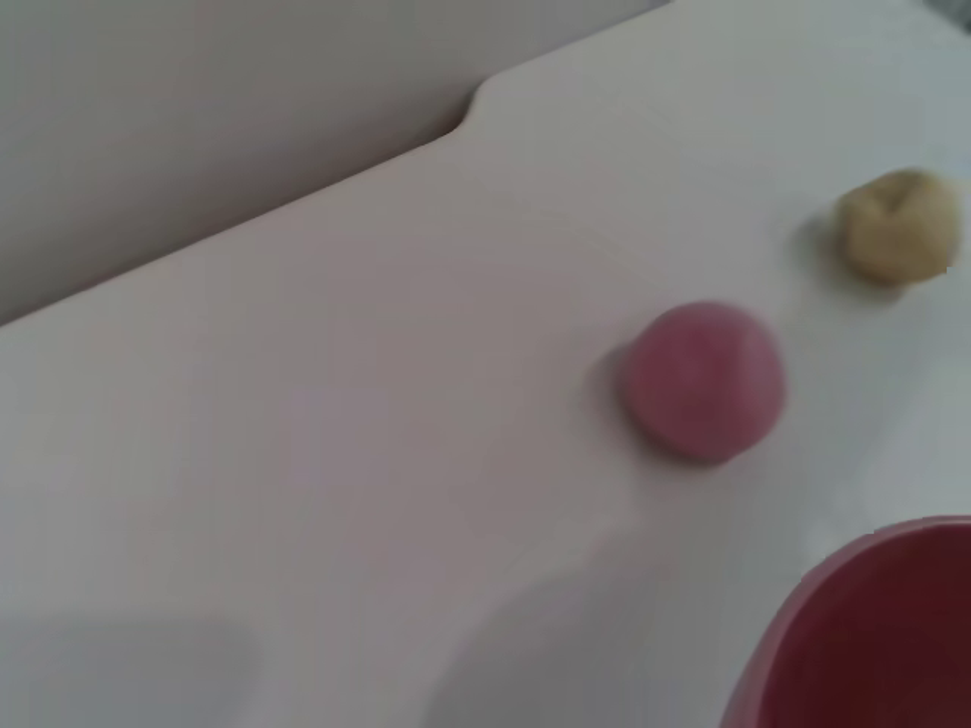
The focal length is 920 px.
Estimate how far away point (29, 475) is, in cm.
30.7
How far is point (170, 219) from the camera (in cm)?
39.9
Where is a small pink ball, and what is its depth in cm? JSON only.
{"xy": [701, 381], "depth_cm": 35.3}
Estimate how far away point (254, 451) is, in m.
0.33
